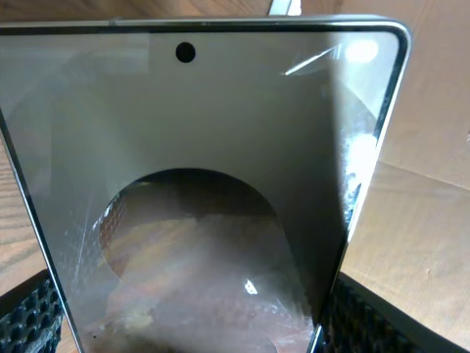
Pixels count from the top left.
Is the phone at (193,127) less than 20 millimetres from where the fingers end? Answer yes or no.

no

